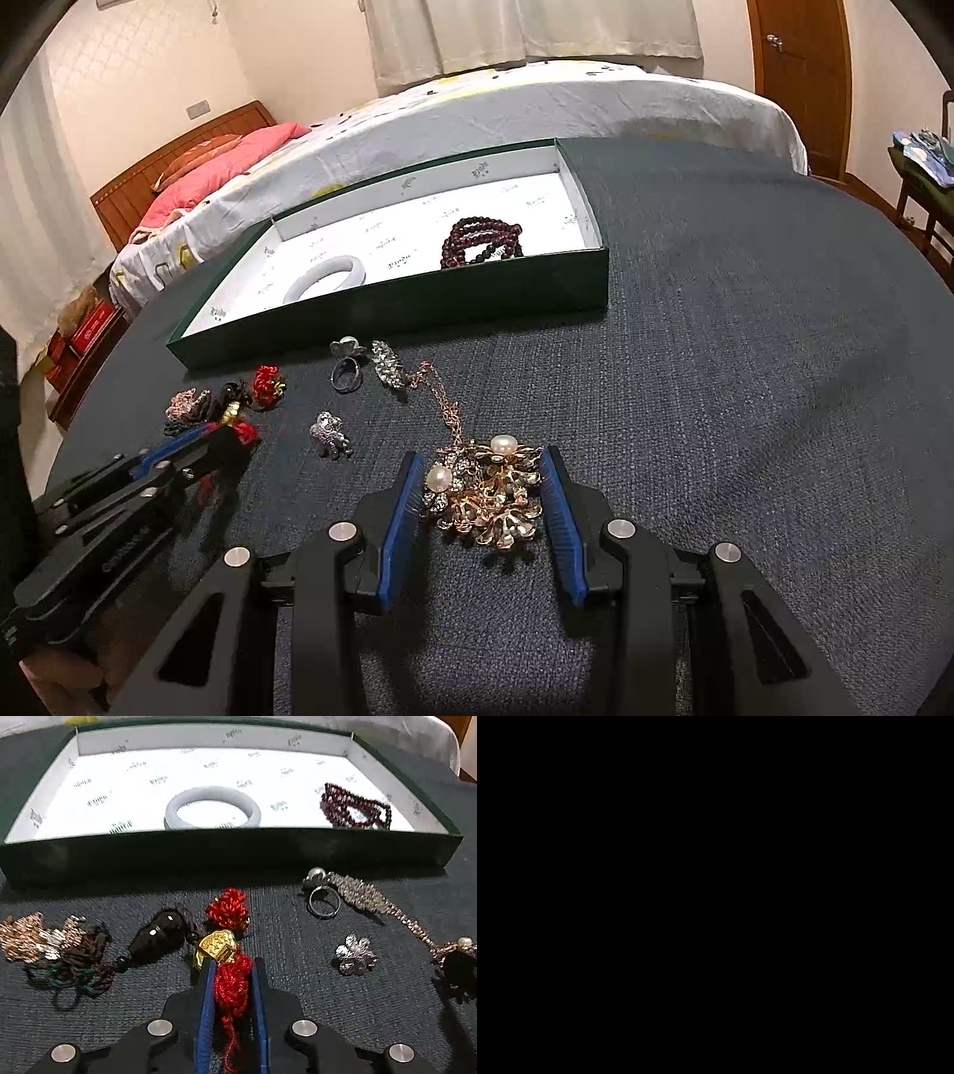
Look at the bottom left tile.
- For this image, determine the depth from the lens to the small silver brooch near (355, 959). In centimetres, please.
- Roughly 14.4 cm.
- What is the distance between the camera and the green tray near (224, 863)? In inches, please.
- Roughly 6.9 in from the viewpoint.
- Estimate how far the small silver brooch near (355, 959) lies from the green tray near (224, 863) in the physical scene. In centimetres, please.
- 8.9 cm
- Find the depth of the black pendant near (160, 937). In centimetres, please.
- I'd estimate 13.9 cm.
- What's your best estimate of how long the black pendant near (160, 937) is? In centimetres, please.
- Roughly 3.4 cm at its longest.
